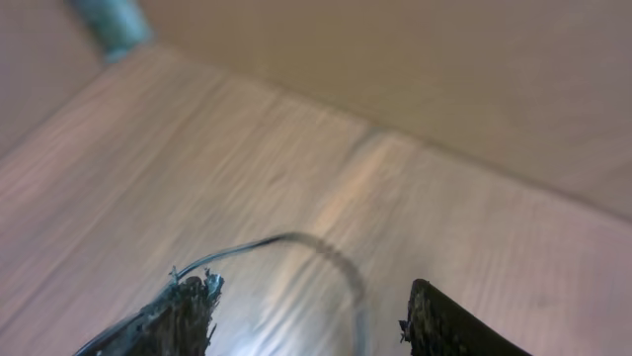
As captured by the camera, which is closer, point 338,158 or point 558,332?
point 558,332

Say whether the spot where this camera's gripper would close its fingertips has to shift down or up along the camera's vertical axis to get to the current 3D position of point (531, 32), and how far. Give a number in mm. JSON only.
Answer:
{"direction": "up", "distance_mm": 140}

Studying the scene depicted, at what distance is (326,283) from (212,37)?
0.33 meters

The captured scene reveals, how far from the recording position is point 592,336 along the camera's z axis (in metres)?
0.27

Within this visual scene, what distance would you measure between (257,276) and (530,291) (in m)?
0.25

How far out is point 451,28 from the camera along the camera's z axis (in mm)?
258

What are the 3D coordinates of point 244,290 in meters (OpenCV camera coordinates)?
(-0.065, 0.107, 0.300)

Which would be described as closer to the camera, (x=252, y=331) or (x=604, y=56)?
(x=604, y=56)

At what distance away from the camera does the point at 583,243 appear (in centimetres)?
30.1

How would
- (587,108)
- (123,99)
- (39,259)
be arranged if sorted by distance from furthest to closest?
1. (123,99)
2. (39,259)
3. (587,108)

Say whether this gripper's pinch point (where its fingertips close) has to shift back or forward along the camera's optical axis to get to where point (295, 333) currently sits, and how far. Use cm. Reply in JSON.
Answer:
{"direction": "forward", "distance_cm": 18.5}

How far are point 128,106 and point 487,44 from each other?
0.42 metres

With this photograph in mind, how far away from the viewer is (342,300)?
0.29 metres

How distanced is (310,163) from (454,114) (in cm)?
15.9

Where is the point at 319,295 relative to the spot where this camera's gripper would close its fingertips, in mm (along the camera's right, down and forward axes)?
(6, 74, 199)

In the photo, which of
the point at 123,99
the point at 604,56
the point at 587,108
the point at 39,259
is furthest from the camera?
the point at 123,99

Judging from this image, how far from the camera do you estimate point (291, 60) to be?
0.38 m

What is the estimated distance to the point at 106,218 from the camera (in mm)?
346

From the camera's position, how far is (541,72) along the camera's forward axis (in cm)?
25.2

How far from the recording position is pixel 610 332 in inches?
10.47

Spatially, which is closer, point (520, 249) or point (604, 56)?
point (604, 56)

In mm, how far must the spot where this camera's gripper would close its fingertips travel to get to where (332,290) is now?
213

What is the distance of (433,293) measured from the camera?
80 mm

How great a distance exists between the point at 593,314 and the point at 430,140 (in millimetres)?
213

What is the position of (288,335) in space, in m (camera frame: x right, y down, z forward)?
(-0.022, 0.139, 0.279)

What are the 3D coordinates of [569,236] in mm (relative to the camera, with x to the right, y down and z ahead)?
(245, 58, 305)

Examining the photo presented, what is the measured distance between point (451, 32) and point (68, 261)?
423 mm
